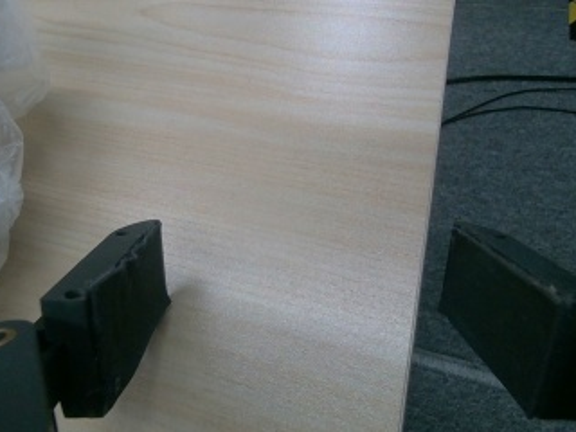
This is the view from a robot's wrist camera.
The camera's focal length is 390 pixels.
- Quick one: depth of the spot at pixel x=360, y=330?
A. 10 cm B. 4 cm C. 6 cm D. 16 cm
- A
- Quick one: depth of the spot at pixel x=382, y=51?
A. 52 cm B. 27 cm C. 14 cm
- C
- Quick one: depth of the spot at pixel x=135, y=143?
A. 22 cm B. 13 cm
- B
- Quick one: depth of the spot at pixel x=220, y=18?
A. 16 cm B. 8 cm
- A
